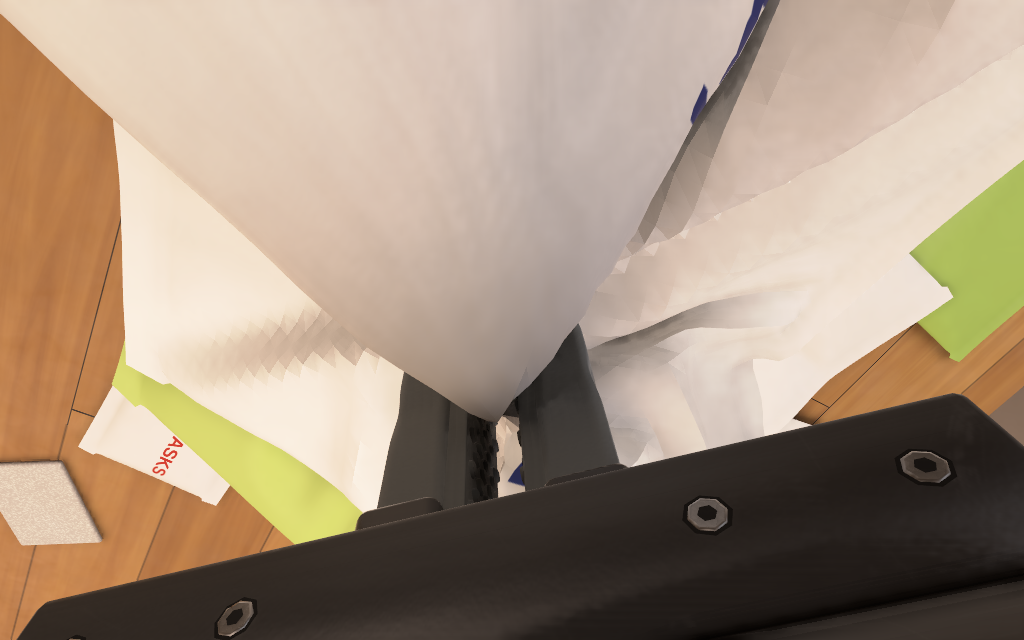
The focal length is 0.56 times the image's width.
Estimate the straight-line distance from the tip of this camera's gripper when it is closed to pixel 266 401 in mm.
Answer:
102

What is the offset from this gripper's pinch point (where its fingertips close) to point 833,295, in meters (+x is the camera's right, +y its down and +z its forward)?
(0.116, -0.006, 0.051)

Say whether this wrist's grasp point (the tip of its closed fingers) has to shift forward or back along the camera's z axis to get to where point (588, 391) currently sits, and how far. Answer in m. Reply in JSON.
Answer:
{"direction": "back", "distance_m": 0.055}

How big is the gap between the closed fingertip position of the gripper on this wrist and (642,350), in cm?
4.5

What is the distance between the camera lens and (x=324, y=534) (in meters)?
0.26

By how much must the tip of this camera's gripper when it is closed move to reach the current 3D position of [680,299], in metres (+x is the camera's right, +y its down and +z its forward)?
(0.049, -0.003, 0.004)

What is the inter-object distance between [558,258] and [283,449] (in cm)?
18.1

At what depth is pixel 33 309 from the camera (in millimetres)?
640

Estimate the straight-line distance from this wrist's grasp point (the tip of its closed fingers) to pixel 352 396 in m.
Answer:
0.06

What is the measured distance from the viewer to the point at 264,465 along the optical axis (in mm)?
245

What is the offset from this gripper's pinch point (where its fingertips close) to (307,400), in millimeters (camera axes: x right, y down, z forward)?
(-65, 30, 43)

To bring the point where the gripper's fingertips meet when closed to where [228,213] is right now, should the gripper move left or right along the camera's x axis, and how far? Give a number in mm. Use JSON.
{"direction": "left", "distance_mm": 34}

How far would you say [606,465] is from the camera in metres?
0.08

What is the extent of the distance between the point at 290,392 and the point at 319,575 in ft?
0.46

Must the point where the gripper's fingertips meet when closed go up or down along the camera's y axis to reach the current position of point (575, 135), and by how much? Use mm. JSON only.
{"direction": "up", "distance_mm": 22}

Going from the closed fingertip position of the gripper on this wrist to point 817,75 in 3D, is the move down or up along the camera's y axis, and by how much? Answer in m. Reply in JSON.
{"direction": "up", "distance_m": 0.041}

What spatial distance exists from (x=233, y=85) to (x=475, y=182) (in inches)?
1.07

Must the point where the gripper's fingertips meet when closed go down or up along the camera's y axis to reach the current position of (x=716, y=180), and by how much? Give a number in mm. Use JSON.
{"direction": "up", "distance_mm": 26}

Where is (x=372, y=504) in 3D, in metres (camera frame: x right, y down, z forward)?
(-0.051, 0.067, 0.212)

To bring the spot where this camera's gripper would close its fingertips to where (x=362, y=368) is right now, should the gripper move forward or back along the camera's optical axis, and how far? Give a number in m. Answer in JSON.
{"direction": "forward", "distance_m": 0.020}
